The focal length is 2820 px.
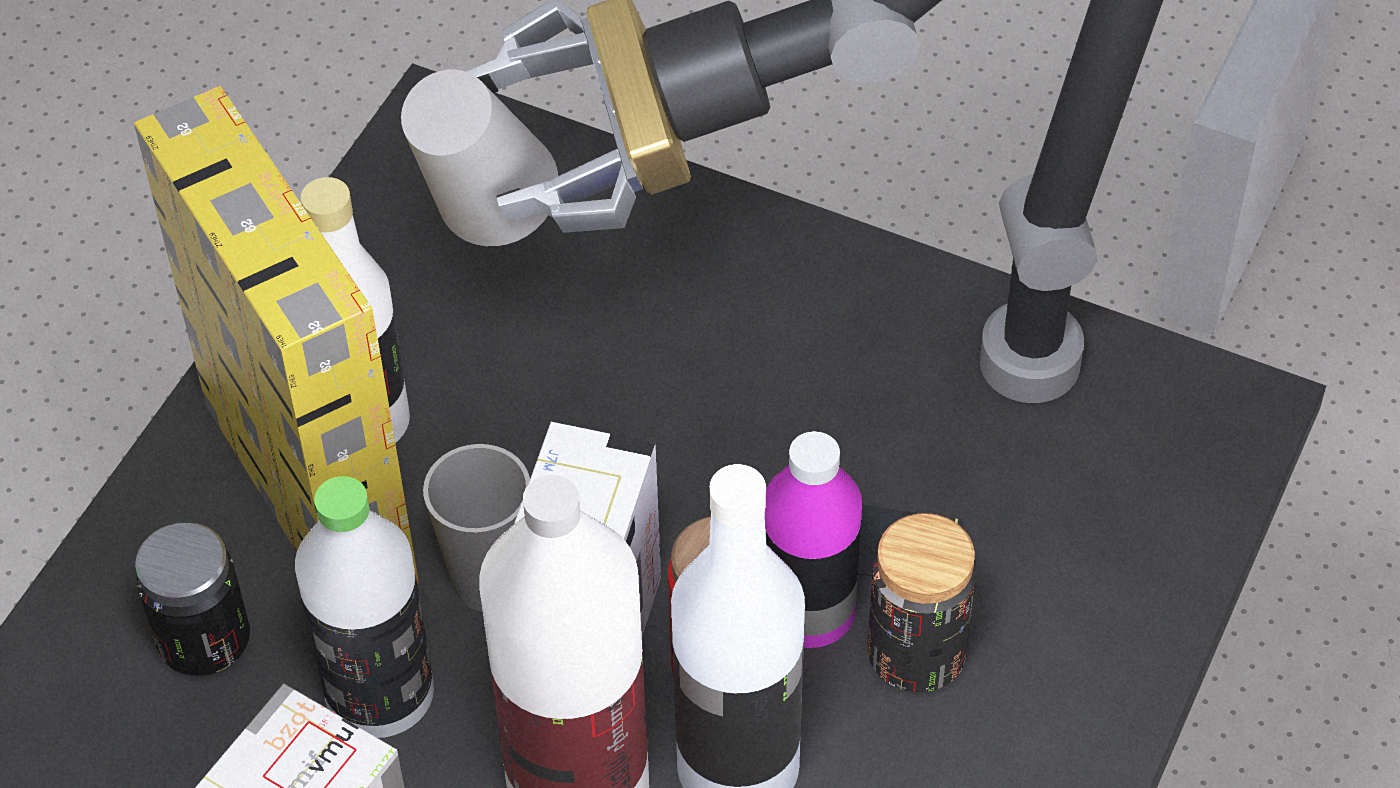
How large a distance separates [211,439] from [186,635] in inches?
7.74

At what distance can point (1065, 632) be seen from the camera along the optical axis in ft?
5.922

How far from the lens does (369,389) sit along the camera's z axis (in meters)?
1.656

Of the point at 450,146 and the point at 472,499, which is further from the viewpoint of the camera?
the point at 472,499

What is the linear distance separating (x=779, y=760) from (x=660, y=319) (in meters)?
0.392

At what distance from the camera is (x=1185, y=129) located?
10.892ft

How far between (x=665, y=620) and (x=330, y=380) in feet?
1.006

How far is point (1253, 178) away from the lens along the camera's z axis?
2.964 metres

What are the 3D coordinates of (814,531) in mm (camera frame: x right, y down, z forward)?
(69, 83, 1700)

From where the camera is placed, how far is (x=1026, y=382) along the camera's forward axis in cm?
189.1

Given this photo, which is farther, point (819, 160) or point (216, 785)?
point (819, 160)

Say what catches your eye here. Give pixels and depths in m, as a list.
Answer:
- jar (921, 602): 1.694 m
- bottle (565, 646): 1.531 m

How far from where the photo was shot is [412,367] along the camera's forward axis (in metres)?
1.938

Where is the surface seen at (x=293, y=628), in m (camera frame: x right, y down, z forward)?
(-0.261, 0.151, 1.814)

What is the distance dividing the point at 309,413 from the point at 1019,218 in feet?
1.565

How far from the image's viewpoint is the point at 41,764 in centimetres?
175.6

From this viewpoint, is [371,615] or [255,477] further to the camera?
[255,477]

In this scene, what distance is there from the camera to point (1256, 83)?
9.579ft
